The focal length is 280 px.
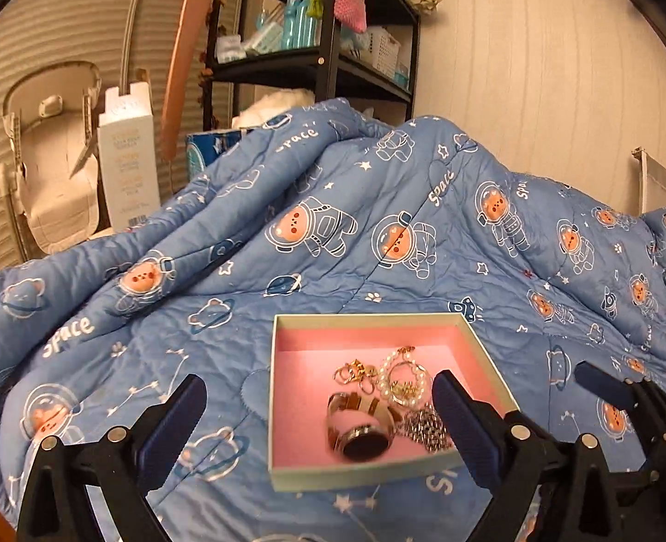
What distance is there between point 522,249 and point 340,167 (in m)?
0.343

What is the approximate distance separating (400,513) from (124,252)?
38.4 centimetres

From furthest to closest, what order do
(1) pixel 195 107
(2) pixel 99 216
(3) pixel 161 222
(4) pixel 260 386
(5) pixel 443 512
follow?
(1) pixel 195 107 → (2) pixel 99 216 → (3) pixel 161 222 → (4) pixel 260 386 → (5) pixel 443 512

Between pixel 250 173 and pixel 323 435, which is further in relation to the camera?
pixel 250 173

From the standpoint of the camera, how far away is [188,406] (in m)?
0.086

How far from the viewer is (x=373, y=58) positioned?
807 mm

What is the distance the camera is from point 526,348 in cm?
30.3

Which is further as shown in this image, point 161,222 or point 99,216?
point 99,216

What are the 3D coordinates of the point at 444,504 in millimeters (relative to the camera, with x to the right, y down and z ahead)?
(88, 173, 147)

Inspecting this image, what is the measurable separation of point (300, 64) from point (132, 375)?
74.5 cm

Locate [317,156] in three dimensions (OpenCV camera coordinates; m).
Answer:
(-0.023, -0.181, 0.423)

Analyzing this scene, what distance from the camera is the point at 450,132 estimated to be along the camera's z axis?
405 millimetres

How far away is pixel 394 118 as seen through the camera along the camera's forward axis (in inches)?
48.57

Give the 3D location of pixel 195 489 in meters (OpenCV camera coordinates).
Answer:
(-0.097, 0.153, 0.138)

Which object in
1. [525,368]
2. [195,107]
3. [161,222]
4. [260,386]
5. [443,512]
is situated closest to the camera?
[443,512]

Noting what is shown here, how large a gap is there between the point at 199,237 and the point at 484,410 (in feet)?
1.080

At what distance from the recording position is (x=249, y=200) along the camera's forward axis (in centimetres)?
34.6

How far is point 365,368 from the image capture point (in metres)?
0.268

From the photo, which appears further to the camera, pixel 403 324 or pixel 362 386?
pixel 403 324

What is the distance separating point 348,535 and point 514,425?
150 mm

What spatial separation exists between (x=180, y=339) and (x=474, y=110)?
1397 mm

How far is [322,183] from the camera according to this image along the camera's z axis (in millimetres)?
385

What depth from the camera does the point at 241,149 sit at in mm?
428
